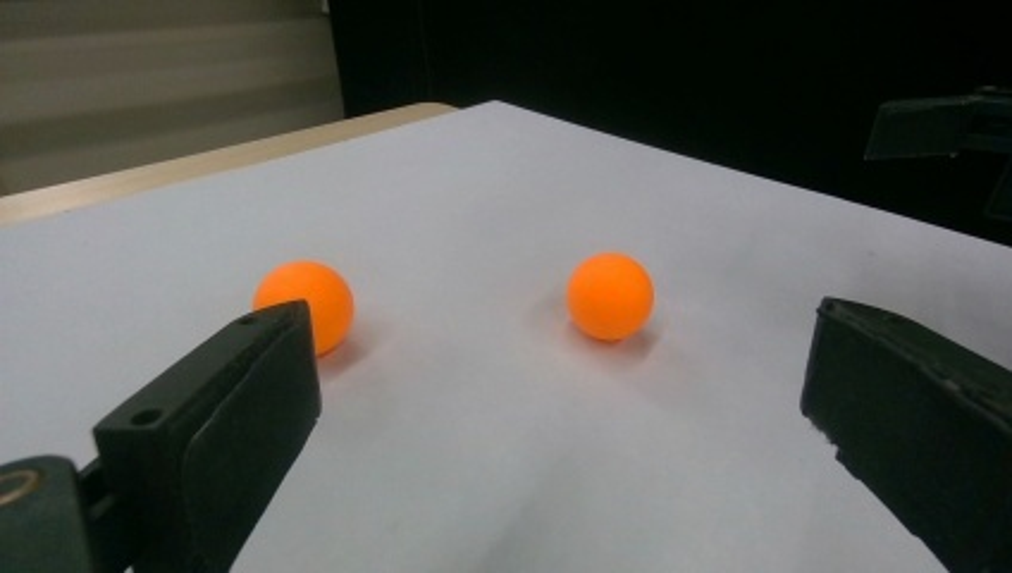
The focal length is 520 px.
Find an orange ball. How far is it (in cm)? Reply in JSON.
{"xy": [306, 280], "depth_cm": 20.7}
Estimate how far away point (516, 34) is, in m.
1.01
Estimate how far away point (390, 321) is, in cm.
24.9
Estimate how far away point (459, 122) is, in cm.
49.6
